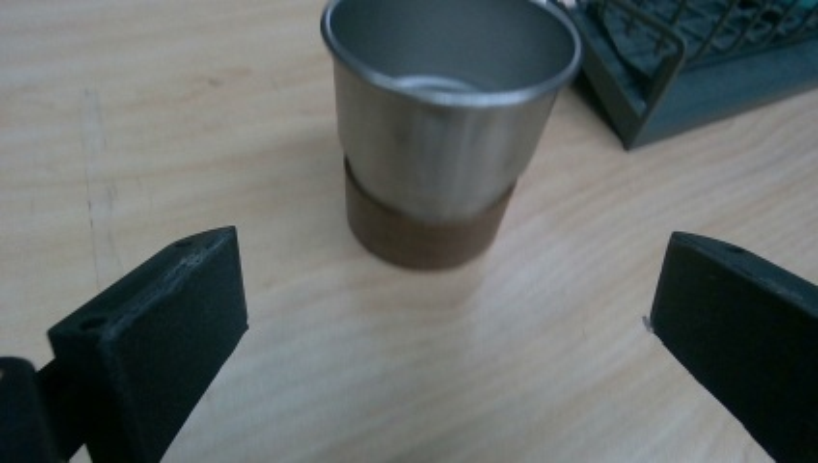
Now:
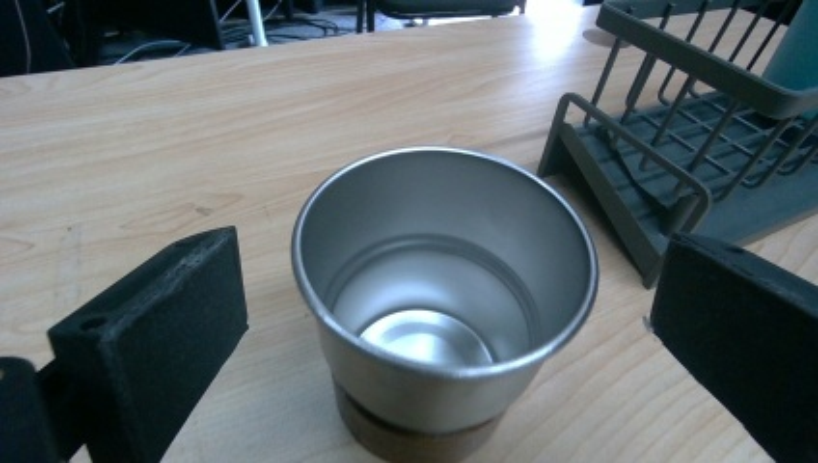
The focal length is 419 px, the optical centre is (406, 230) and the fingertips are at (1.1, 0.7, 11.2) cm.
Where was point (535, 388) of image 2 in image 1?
[526, 218]
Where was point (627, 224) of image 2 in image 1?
[612, 94]
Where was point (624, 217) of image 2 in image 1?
[609, 87]
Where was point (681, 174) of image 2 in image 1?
[662, 28]
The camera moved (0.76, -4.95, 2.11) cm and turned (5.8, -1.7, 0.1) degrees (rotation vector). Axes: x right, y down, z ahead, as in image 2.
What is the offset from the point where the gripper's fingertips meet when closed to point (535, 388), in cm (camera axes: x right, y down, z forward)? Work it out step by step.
Same point in image 1: (526, 218)
Lens distortion: small
Corrected for the turn = (526, 218) rotated by (-5.8, 1.7, -0.1) degrees = (540, 260)
Disparity in y = 260 − 388 = -128 px
Pixels from centre = 260 − 230 = 30 px
Depth = (focal length × move down − pixels from centre × move ahead) / disparity = (419 × (-4.95) − 30 × 2.11) / (-128) = (-2074.05 − 63.3) / (-128) = -2137.35 / (-128) = 16.7 cm
Right of the camera = (x − centre x) × depth / focal length = (535 − 406) × 16.7 / 419 = 5.1 cm
Down from the camera = (y − centre y) × depth / focal length = (388 − 230) × 16.7 / 419 = 6.3 cm
Offset = (right, down, depth) − fingertips = (5.1, 6.3, 16.7) − (1.1, 0.7, 11.2) = (4.0, 5.6, 5.5) cm
Would closing now pinch that exact spot? no
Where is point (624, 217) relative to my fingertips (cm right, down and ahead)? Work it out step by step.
Same point in image 1: (609, 87)
Lens distortion: small
Corrected for the turn = (609, 87) rotated by (-5.8, 1.7, -0.1) degrees = (618, 131)
Disparity in y = 131 − 217 = -86 px
Pixels from centre = 131 − 230 = -99 px
Depth = (focal length × move down − pixels from centre × move ahead) / disparity = (419 × (-4.95) − (-99) × 2.11) / (-86) = (-2074.05 − (-208.89)) / (-86) = -1865.16 / (-86) = 21.7 cm
Right of the camera = (x − centre x) × depth / focal length = (624 − 406) × 21.7 / 419 = 11.3 cm
Down from the camera = (y − centre y) × depth / focal length = (217 − 230) × 21.7 / 419 = -0.7 cm
Offset = (right, down, depth) − fingertips = (11.3, -0.7, 21.7) − (1.1, 0.7, 11.2) = (10.2, -1.4, 10.5) cm
Would closing now pinch that exact spot? no
